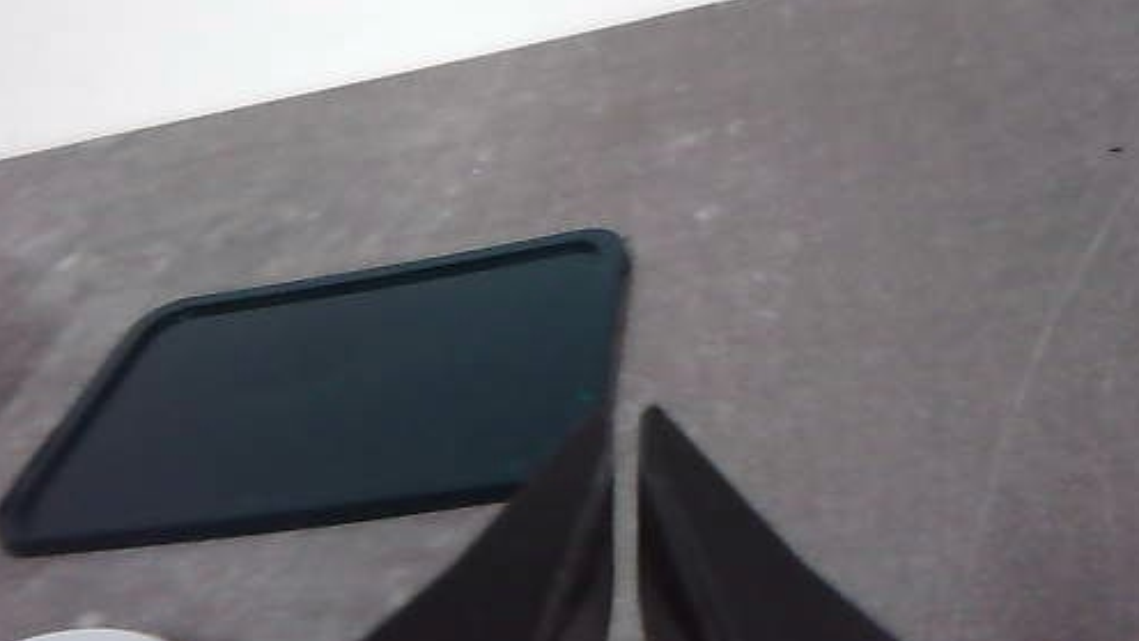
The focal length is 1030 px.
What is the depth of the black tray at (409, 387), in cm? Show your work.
Physical size ≈ 26.7 cm
Edges: (37, 452), (614, 352)
Size in the image = sqrt((614 - 37)^2 + (452 - 352)^2) = 586 px
Depth = focal length * physical size / size in the image = 1030 * 26.7 / 586 = 46.9 cm
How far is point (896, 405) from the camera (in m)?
0.367
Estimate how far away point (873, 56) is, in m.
0.603
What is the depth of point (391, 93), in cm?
75.1
